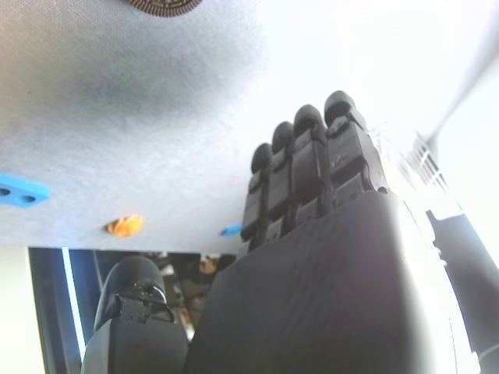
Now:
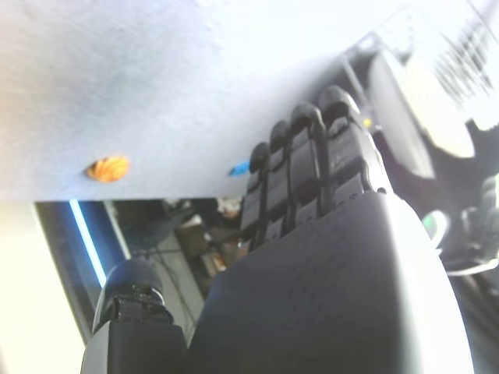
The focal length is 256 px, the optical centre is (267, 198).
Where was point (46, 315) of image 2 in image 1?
[16, 362]
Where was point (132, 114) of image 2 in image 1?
[161, 187]
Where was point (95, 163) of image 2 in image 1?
[117, 220]
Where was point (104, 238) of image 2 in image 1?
[87, 284]
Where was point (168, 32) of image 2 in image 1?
[208, 140]
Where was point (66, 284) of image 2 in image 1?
[42, 330]
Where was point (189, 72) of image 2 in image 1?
[214, 162]
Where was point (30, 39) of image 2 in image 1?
[116, 141]
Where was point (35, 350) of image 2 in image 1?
out of view
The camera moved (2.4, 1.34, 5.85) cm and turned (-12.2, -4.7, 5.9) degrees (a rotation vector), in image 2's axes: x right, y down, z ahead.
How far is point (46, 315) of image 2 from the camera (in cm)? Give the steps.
In image 1: (16, 362)
Lens distortion: too large to triangulate
Depth by eye ≈ 41.2 cm
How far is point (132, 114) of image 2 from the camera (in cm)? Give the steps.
In image 1: (161, 187)
Lens distortion: small
Corrected for the turn = (161, 187) rotated by (12.2, 4.7, -5.9) degrees = (179, 142)
Disparity in x = 179 - 132 = 47 px
Pixels from centre = 179 - 267 = -88 px
Depth = (focal length × move right - pixels from centre × move ahead) / disparity = (256 × 2.4 - (-88) × 5.85) / 47 = (614.4 - (-514.8)) / 47 = 1129.2 / 47 = 24.0 cm
